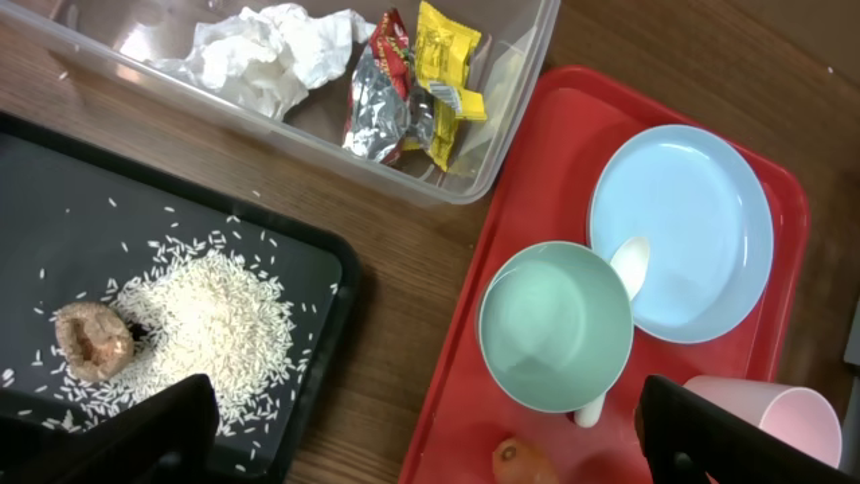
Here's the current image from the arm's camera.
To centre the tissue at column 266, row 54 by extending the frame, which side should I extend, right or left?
left
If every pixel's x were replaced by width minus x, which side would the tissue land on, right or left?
right
